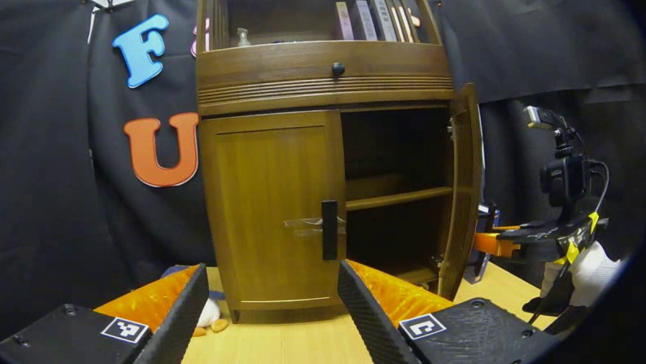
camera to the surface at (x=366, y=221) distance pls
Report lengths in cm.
89.4 cm.
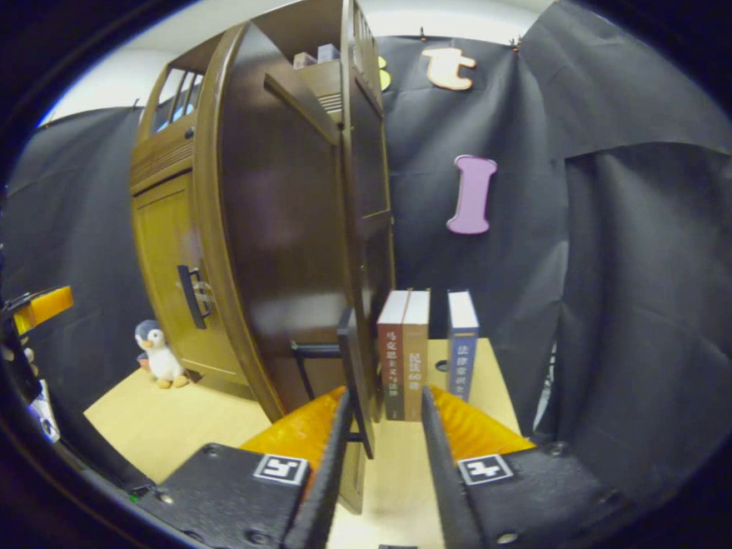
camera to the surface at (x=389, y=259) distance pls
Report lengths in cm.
63.1 cm.
